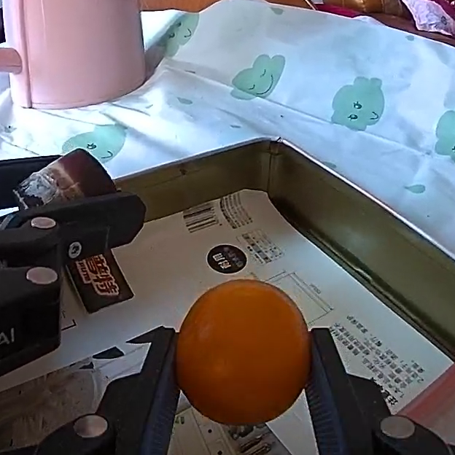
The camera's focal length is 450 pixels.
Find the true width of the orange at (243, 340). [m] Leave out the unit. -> 0.032
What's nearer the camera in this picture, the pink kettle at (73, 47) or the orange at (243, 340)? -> orange
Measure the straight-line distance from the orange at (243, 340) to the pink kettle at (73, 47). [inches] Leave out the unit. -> 13.4
